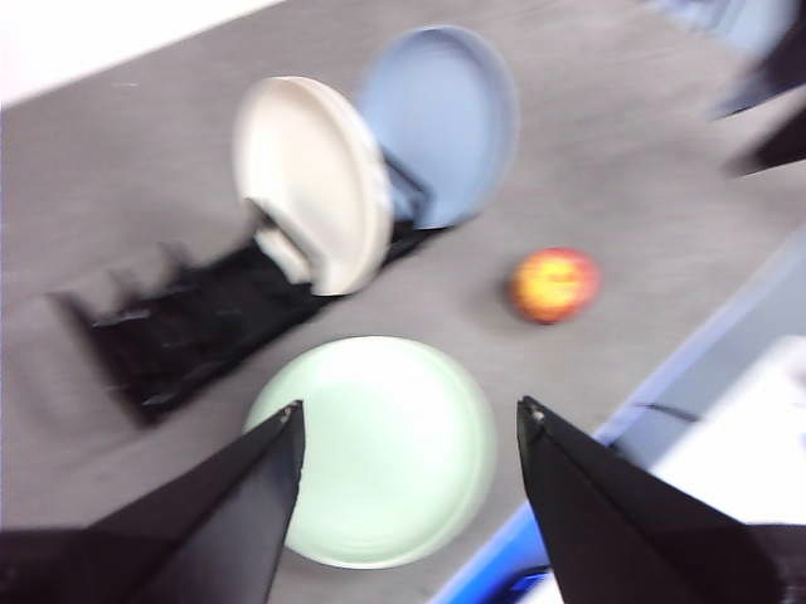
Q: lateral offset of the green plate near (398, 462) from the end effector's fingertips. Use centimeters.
left 1.2

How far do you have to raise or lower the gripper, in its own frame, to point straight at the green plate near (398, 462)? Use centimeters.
down 23.2

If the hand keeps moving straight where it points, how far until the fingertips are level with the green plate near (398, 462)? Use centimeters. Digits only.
30.2

